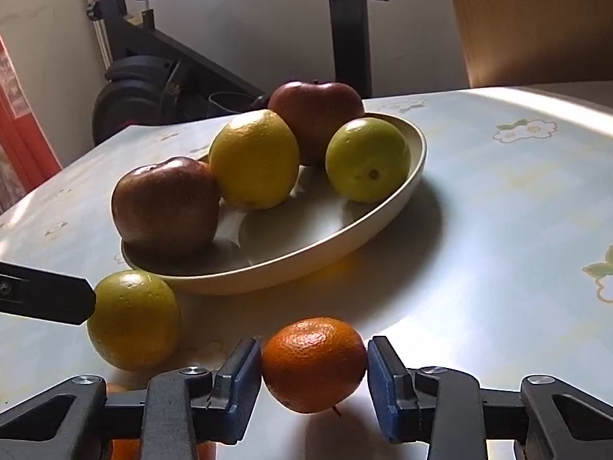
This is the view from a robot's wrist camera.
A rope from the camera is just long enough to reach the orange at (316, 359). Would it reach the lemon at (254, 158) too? no
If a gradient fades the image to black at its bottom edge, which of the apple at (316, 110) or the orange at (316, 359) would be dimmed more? the orange
